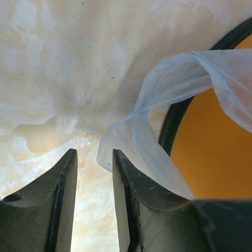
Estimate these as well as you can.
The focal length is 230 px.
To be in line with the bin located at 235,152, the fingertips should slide 94 millimetres to the right.
